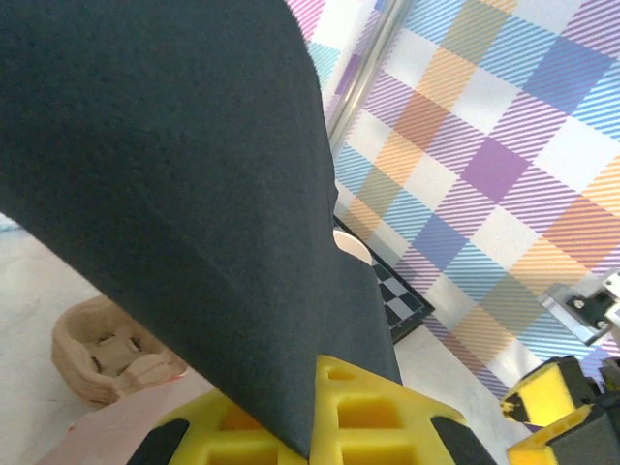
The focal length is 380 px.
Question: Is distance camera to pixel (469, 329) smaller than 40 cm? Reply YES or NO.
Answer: NO

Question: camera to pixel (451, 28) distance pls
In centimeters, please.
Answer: ~69.7 cm

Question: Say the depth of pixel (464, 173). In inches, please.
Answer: ~28.3 in

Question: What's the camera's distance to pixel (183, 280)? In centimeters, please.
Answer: ~5.1 cm

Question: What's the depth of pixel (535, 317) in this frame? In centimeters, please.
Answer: ~67.0 cm

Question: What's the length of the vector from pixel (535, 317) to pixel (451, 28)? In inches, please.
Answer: ~21.5 in

